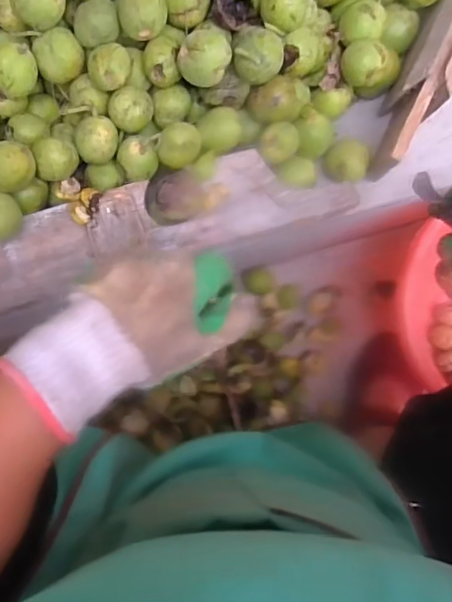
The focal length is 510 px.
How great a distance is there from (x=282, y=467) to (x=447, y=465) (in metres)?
0.178

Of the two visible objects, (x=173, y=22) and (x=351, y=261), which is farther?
(x=351, y=261)

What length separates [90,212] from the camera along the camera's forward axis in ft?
1.602

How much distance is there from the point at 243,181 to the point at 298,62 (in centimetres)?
12.0

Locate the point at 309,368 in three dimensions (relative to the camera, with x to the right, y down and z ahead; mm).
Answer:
(111, 97, 738)

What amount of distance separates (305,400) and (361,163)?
333mm

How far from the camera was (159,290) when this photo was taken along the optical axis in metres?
0.304

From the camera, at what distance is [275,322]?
0.745 meters

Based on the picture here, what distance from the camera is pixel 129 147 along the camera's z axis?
489 millimetres

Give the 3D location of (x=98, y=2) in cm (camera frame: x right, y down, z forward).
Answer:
(-12.0, -27.3, 46.2)

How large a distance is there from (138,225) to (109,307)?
8.79 inches

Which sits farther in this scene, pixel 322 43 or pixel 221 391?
pixel 221 391

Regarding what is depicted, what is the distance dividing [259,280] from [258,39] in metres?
0.340

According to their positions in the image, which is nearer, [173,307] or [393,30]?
[173,307]

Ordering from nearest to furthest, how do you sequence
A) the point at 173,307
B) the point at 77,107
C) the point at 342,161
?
the point at 173,307 → the point at 77,107 → the point at 342,161

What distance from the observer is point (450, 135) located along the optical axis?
2.000 feet

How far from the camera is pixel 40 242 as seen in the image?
48.8cm

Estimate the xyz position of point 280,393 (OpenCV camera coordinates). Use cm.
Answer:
(7.1, 13.1, 73.1)

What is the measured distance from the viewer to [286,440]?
1.936 feet

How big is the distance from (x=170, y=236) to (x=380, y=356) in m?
0.371

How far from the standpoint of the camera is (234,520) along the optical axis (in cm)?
33.2

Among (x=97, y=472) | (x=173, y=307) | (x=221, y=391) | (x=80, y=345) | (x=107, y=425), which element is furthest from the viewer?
(x=221, y=391)

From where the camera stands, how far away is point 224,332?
0.333m
